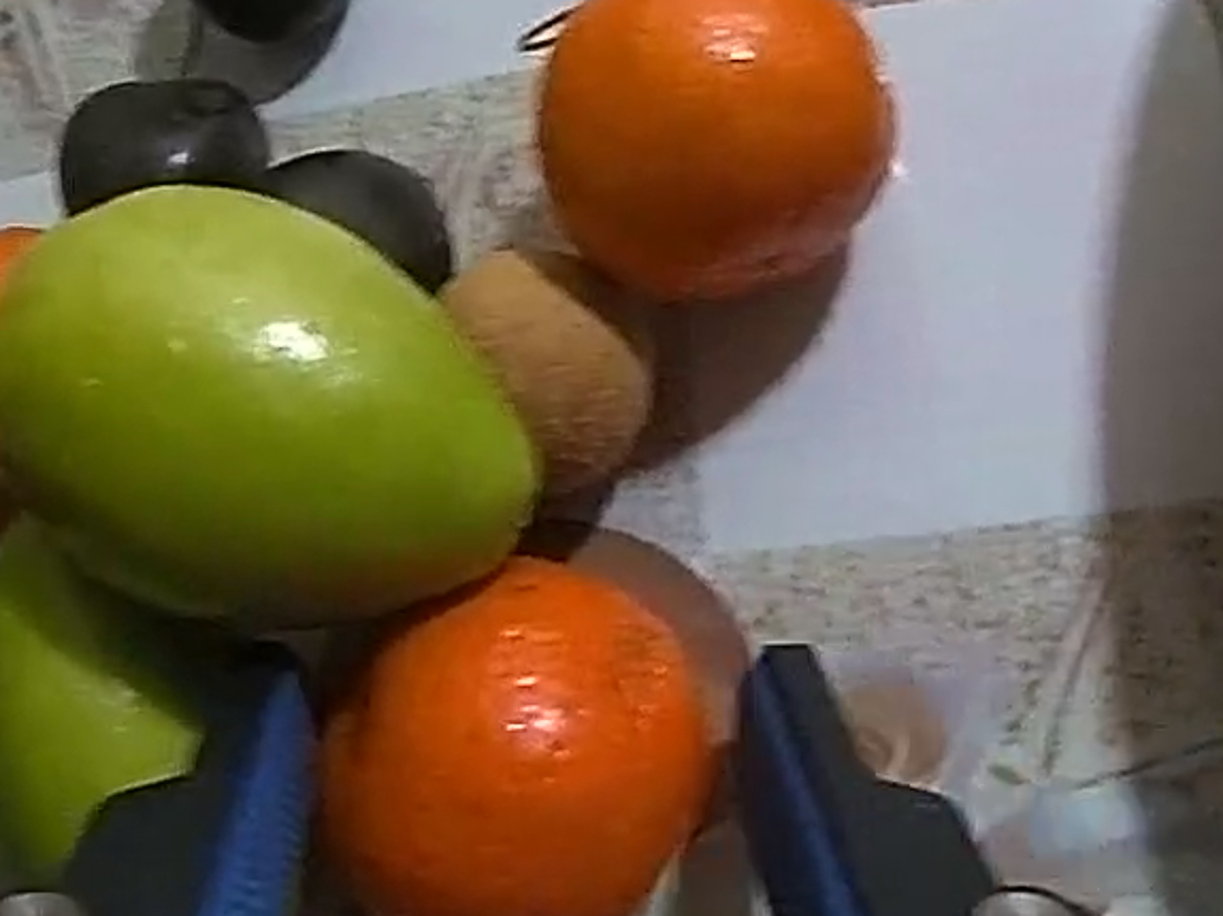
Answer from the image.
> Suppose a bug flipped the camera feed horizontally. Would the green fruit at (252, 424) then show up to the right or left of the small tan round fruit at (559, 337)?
right
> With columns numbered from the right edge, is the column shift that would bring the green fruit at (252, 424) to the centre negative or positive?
negative
